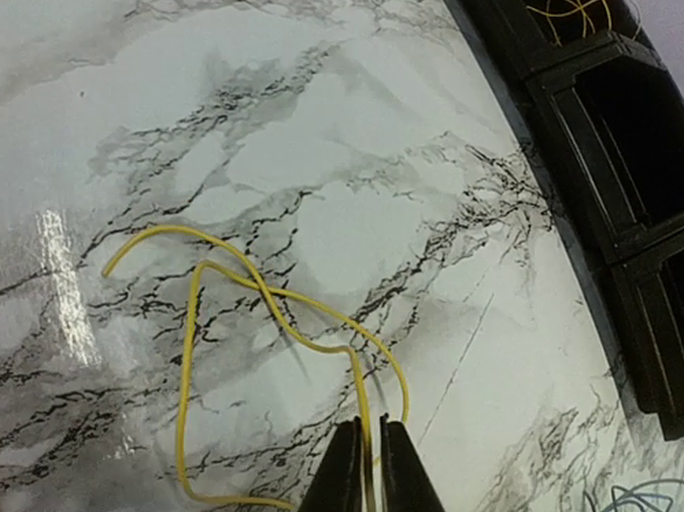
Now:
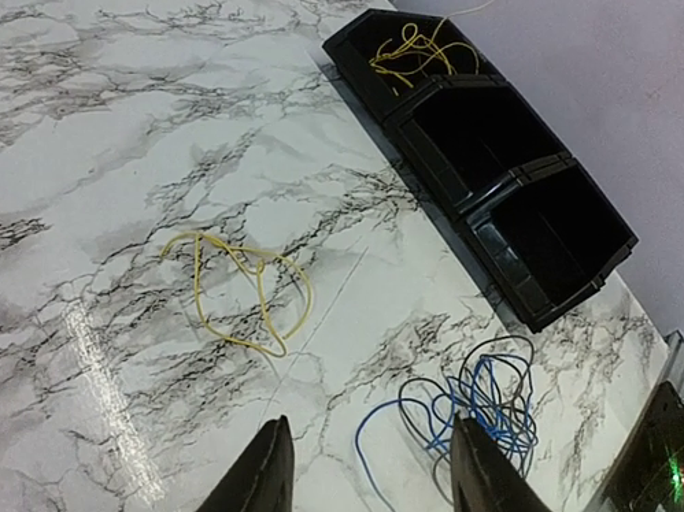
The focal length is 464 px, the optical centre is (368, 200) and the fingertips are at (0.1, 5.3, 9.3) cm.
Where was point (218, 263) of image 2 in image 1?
[234, 328]
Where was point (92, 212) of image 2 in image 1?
out of view
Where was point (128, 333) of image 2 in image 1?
[28, 488]
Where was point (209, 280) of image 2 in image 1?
[211, 368]
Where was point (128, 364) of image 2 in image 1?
out of view
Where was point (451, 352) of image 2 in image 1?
[573, 471]
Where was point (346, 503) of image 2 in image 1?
out of view
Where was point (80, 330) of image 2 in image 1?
out of view
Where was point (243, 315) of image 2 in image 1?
[277, 449]
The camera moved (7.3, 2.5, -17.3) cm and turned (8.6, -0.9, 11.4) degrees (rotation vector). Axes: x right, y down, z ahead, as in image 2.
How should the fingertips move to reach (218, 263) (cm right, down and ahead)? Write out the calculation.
Same point in image 1: (234, 328)
Lens distortion: small
Without the rotation = (234, 328) rotated by (-8.6, 0.9, -11.4) degrees = (271, 431)
Parallax in y = 431 - 263 = 168 px
Pixels from centre = 431 - 200 = 231 px
Depth = (focal length × move down - pixels from centre × move ahead) / parallax = (464 × 2.5 - 231 × (-17.3)) / 168 = (1160 - (-3996.3)) / 168 = 5156.3 / 168 = 30.7 cm
Right of the camera ≈ -10.3 cm
Down from the camera ≈ 4.3 cm
Offset = (right, down, depth) - fingertips = (-10.3, 4.3, 30.7) - (0.1, 5.3, 9.3) = (-10.4, -1.0, 21.4) cm
Between the fingers? no
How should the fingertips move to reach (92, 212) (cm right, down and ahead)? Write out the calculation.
Same point in image 1: out of view, so can't triangulate
Estimated depth ≈ 27.8 cm
Right of the camera ≈ -18.8 cm
Down from the camera ≈ 0.8 cm
Offset = (right, down, depth) - fingertips = (-18.8, 0.8, 27.8) - (0.1, 5.3, 9.3) = (-18.9, -4.5, 18.5) cm
Between the fingers? no
